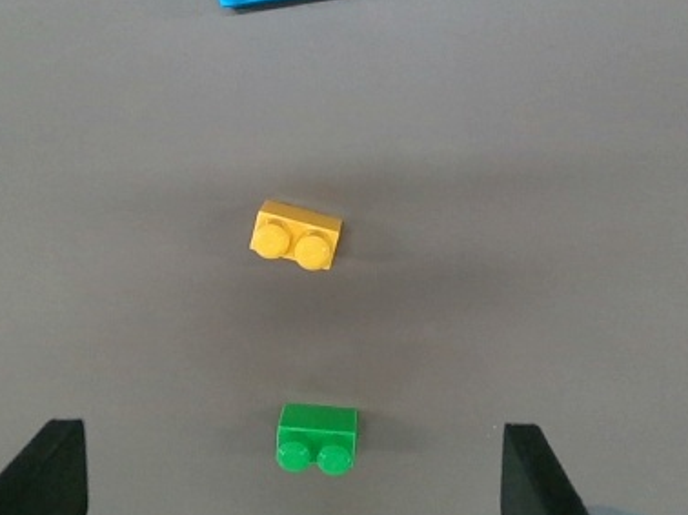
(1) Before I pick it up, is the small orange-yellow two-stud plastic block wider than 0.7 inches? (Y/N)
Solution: Y
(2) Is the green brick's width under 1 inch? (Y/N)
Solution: N
